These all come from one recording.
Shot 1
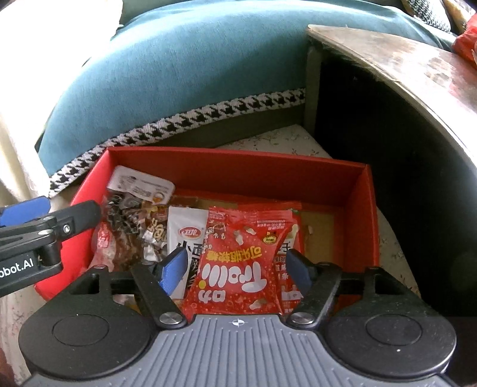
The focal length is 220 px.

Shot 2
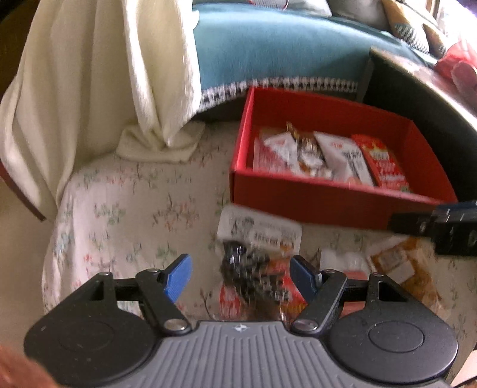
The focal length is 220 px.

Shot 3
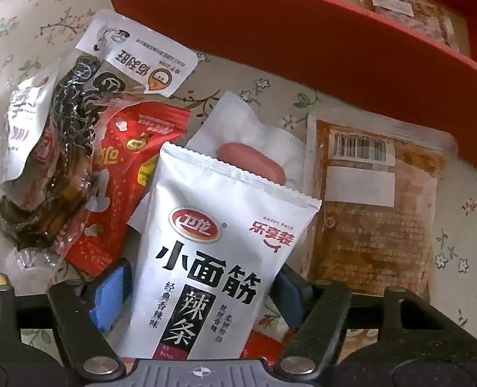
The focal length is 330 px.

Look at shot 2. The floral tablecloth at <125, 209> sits 24.1 cm from the camera.
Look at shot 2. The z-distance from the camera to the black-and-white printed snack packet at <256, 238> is 19.7 cm.
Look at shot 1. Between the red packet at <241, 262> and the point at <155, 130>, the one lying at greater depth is the point at <155, 130>.
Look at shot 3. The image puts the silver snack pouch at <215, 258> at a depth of 12.3 cm.
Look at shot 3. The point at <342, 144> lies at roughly 16.7 cm from the camera.
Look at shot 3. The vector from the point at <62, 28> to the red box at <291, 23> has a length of 19.7 cm.
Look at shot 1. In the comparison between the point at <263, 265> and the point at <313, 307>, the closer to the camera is the point at <313, 307>.
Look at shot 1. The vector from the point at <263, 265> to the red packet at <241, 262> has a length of 1.9 cm.
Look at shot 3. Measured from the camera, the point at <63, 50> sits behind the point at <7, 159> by 6.6 cm.
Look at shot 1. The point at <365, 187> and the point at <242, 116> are 17.0 cm apart.
